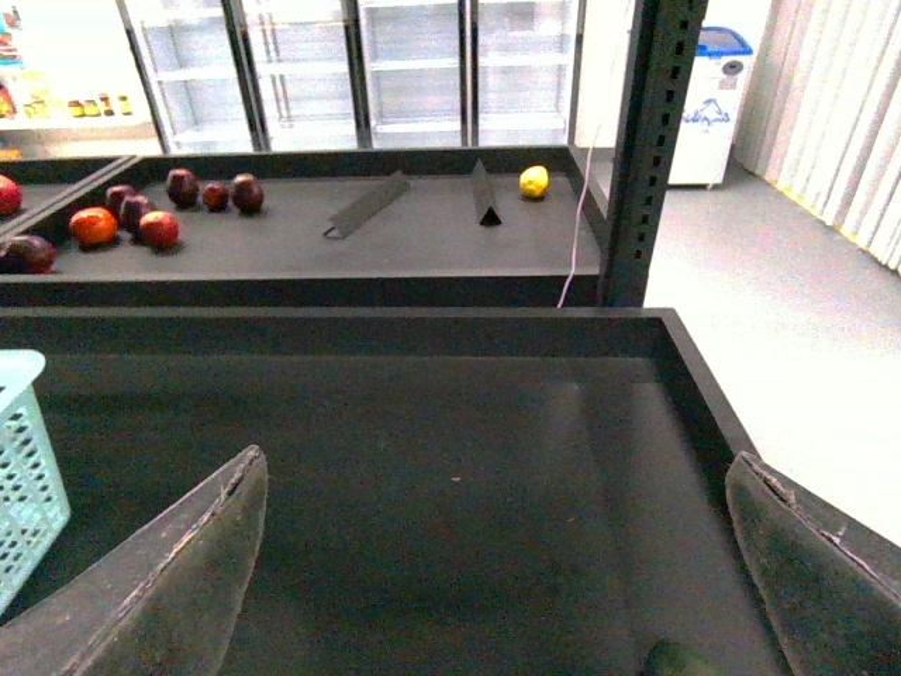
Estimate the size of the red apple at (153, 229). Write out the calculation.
Actual size ≈ 7.4 cm
Opposite edges: (140, 229), (178, 229)
Size in the image = 178 − 140 = 38 px
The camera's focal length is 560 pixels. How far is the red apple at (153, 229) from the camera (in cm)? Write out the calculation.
Distance from the camera = focal length × actual size / size in the image = 560 × 7.4 / 38 = 109.1 cm
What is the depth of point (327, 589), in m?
0.514
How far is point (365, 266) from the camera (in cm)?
105.5
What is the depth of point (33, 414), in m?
0.501
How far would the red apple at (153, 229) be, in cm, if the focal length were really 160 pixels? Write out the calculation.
Distance from the camera = focal length × actual size / size in the image = 160 × 7.4 / 38 = 31.2 cm
